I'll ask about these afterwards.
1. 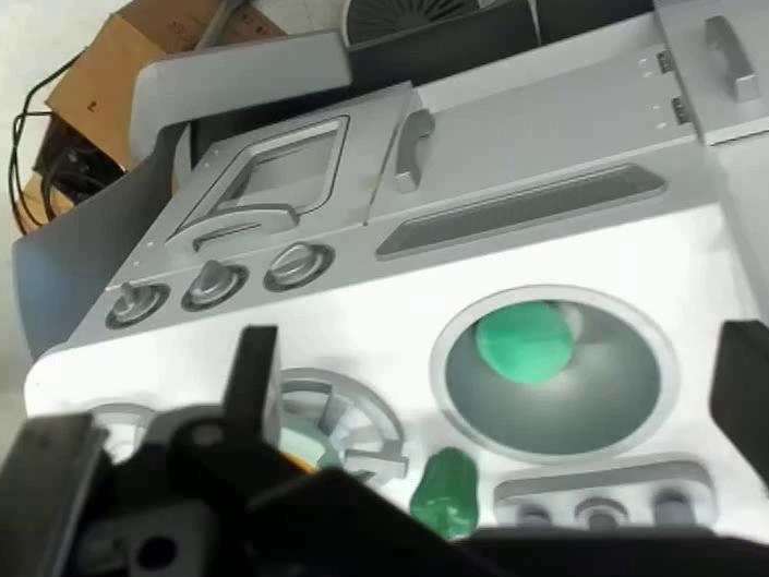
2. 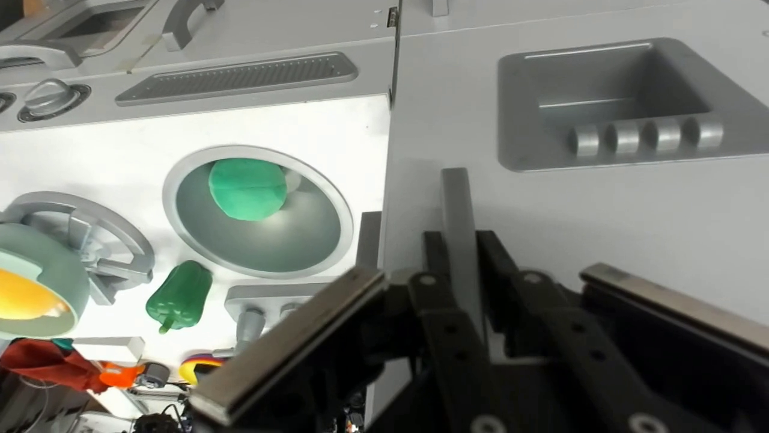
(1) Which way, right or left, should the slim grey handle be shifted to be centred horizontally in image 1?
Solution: Left
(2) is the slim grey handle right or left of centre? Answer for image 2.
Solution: Left
